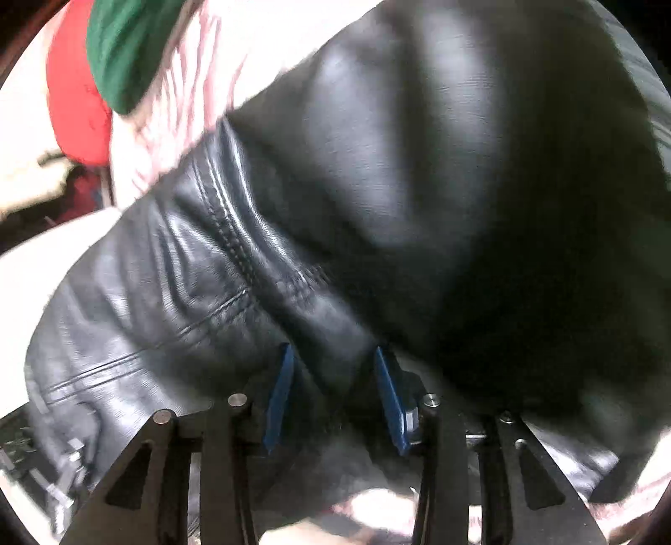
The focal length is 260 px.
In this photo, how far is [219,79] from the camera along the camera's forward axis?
0.204 meters

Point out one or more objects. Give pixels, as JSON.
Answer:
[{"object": "black leather jacket", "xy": [336, 210]}]

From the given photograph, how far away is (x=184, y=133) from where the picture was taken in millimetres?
266

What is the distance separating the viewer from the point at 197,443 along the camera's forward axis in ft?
0.206

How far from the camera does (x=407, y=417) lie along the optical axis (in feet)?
0.241

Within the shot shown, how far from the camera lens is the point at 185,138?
0.872 ft

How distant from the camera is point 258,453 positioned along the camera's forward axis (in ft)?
0.206
